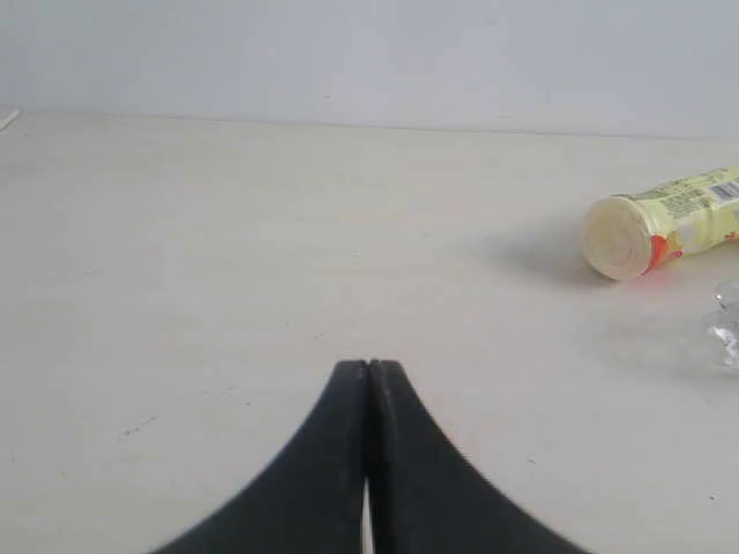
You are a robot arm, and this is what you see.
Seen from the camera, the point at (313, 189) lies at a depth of 53.7 centimeters.
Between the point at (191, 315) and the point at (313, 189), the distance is 19.2 centimeters.
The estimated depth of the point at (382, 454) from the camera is 8.5 centimeters.
